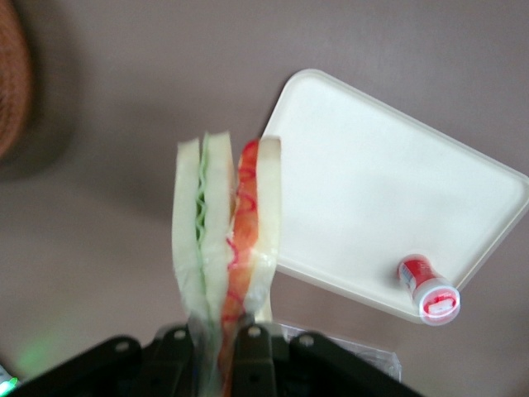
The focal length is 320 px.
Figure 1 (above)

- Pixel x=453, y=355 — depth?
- Depth: 55.6 centimeters.
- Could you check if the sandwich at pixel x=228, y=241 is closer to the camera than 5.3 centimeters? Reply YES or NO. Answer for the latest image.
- NO
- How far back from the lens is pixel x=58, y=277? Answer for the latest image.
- 49.2 centimeters, roughly.
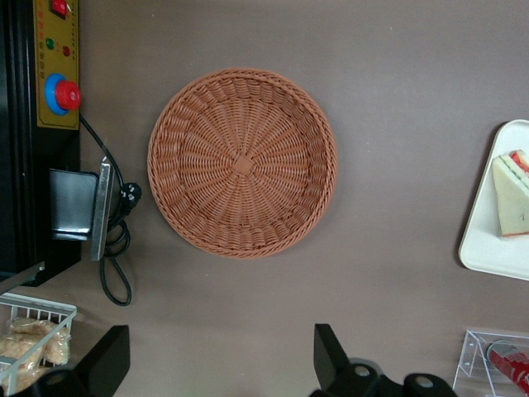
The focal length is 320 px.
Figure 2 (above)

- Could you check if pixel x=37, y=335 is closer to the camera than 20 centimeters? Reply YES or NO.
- NO
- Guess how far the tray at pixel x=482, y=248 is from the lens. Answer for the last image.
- 56.5 centimeters from the camera.
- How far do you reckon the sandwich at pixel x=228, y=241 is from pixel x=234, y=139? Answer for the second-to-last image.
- approx 30.2 centimeters
